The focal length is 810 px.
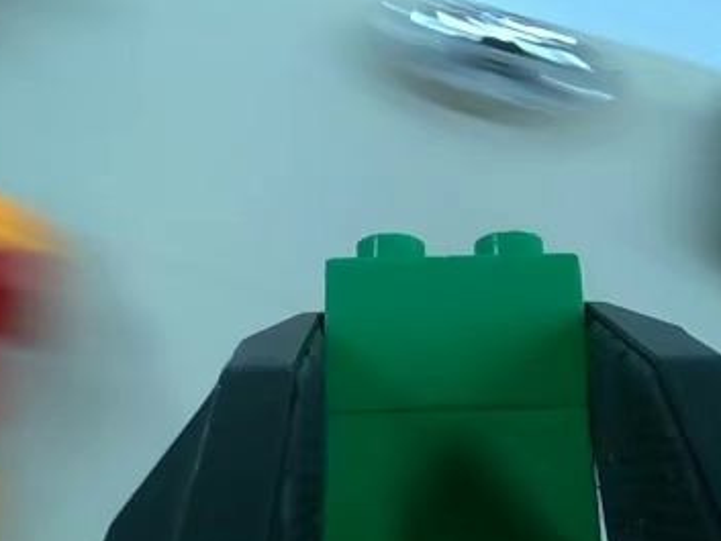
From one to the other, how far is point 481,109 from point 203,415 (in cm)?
41.0

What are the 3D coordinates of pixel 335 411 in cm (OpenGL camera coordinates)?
(-0.3, -1.7, -9.6)

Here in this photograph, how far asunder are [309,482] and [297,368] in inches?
0.44

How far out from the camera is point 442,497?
9.3 cm

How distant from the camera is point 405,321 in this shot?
98 millimetres

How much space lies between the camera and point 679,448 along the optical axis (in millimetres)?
65

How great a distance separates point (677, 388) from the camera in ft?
0.23

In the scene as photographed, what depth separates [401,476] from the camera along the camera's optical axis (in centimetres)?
9.4

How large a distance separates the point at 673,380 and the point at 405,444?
0.04m

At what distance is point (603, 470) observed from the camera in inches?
3.47

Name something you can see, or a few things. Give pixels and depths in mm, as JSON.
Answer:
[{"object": "green block", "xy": [460, 419], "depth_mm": 94}]

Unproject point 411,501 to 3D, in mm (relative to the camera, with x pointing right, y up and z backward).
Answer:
(6, -27, -94)

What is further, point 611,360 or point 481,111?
point 481,111

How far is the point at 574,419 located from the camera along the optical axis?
9.3cm

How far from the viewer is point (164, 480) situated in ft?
0.22

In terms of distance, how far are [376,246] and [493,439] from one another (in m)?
0.03
